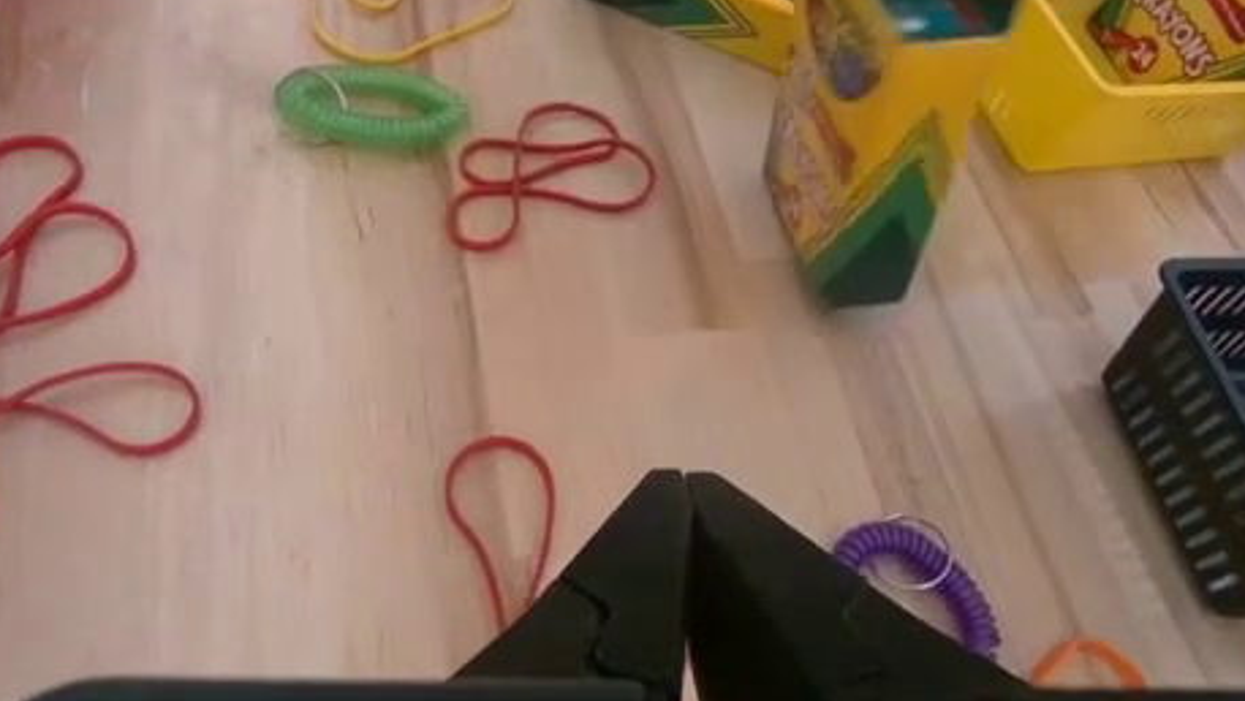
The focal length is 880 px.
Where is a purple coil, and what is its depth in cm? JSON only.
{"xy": [882, 539], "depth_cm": 25.4}
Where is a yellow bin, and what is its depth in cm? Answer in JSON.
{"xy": [1075, 120], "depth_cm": 32.6}
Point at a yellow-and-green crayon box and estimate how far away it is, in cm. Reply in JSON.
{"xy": [906, 12], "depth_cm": 22.0}
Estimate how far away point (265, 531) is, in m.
0.223
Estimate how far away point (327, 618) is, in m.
0.216
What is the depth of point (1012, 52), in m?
0.341
